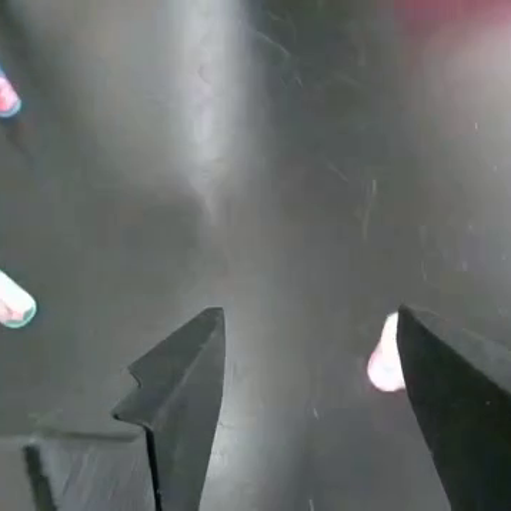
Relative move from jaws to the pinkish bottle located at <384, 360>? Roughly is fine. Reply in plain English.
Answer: The move is 42 mm right, 74 mm down and 99 mm forward.
